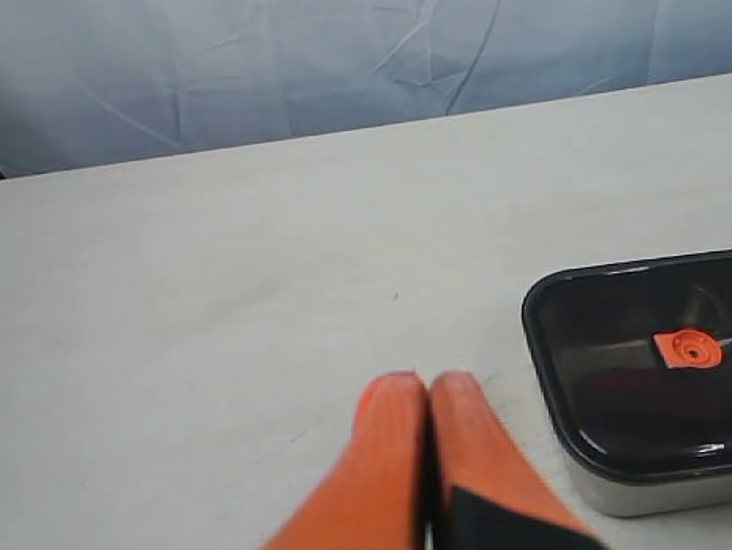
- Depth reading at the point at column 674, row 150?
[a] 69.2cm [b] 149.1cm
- [a]
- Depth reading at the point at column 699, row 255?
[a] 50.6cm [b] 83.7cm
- [a]
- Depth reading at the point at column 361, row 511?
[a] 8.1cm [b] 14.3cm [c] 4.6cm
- [a]
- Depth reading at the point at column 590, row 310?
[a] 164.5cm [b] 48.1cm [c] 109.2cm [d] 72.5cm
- [b]
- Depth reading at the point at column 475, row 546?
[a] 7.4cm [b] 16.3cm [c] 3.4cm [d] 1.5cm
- [a]
